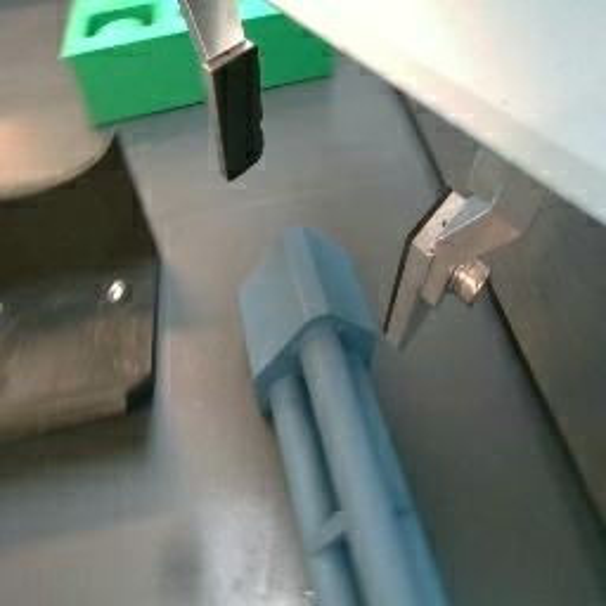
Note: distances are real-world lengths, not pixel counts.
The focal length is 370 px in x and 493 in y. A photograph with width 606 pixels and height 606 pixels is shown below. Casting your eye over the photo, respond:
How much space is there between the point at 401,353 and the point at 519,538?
0.280ft

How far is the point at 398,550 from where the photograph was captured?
0.124 m

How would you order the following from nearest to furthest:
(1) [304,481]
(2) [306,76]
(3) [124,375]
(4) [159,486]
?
(1) [304,481] < (4) [159,486] < (3) [124,375] < (2) [306,76]

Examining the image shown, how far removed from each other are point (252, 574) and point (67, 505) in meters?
0.096

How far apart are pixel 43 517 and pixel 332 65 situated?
34.3 centimetres

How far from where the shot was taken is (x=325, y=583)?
14.4 cm

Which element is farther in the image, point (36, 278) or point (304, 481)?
point (36, 278)

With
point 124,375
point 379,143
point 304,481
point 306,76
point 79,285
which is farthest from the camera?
point 306,76

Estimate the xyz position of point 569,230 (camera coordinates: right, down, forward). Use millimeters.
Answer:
(146, -29, 195)

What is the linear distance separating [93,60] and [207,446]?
0.866ft

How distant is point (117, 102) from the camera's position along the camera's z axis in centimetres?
32.7

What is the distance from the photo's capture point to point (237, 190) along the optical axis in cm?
28.5

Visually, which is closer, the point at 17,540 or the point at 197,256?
the point at 17,540

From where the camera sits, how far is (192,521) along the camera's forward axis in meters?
0.176

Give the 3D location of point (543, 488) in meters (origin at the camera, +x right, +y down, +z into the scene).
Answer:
(0.119, 0.067, 0.176)

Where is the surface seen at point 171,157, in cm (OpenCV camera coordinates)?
(-10.4, -9.2, 30.9)

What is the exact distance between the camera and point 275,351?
16.6 cm

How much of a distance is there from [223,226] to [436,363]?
16.0 centimetres

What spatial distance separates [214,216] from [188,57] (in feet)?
0.412

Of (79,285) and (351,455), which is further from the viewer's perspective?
(79,285)

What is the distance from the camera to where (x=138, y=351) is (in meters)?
0.213

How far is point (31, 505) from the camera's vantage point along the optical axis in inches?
7.17

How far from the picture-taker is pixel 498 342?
214 millimetres
